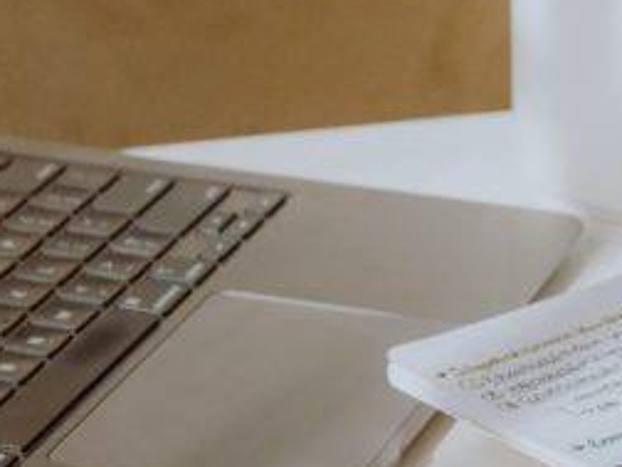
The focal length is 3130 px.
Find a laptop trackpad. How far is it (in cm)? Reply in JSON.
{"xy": [255, 399], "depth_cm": 82.7}
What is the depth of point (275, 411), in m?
0.821
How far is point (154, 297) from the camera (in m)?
0.876
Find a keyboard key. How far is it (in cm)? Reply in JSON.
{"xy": [65, 379], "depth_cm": 83.1}
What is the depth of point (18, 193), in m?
0.932
